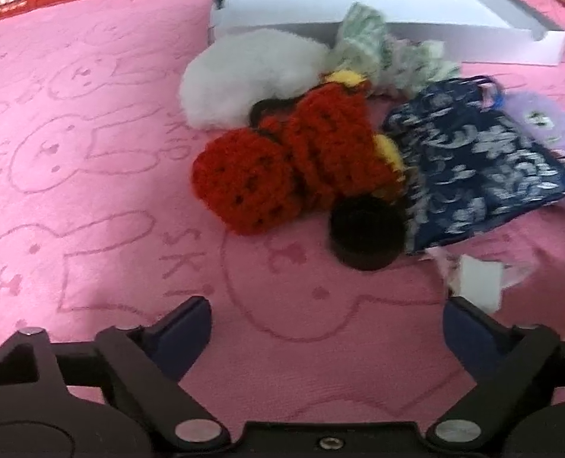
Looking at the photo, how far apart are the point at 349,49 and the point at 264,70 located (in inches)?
2.07

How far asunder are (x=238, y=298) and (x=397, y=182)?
0.287 feet

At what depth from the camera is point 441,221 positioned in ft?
0.572

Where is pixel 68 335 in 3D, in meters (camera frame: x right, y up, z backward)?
(-0.091, -0.046, -0.168)

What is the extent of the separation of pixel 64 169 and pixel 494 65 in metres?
0.328

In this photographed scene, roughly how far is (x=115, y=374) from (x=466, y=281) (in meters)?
0.131

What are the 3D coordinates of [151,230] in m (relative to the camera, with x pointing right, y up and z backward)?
(-0.063, -0.001, -0.207)

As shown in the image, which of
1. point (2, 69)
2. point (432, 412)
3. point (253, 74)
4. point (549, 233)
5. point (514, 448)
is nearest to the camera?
point (514, 448)

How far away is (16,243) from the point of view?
20.3cm

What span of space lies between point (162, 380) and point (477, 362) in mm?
79

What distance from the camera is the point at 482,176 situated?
173 mm

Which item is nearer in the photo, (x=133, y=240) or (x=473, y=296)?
(x=473, y=296)

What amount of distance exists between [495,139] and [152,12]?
0.395m

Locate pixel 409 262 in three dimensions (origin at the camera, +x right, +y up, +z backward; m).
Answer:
(0.056, -0.015, -0.189)

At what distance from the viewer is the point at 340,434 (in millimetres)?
63

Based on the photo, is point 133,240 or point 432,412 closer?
point 432,412

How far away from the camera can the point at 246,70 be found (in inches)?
9.22

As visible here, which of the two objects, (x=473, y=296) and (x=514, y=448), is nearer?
(x=514, y=448)

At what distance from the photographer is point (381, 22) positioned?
0.253 meters

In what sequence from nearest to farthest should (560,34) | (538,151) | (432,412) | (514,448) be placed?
(514,448), (432,412), (538,151), (560,34)

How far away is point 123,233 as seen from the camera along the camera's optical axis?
20.6 centimetres

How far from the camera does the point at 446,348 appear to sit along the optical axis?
0.529 ft

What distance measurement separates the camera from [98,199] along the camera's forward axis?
22.3 centimetres
